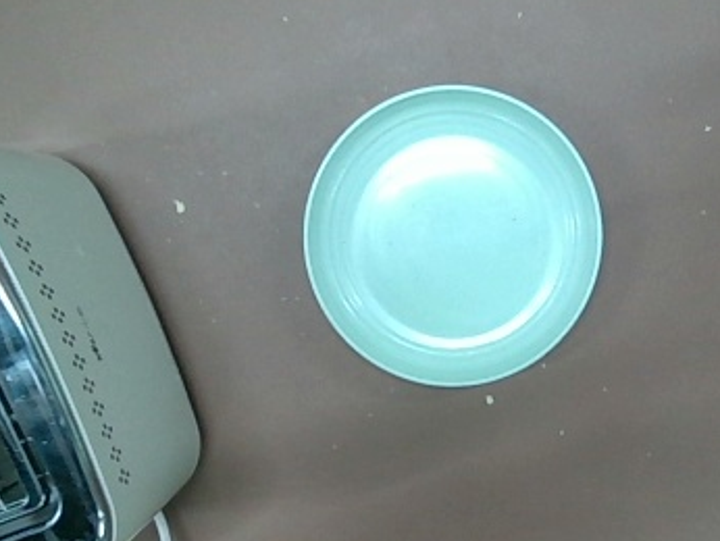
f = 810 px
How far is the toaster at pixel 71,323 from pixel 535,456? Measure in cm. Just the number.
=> 32.1
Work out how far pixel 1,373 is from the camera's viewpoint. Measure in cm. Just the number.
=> 40.5
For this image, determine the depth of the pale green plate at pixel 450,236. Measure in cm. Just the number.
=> 55.3
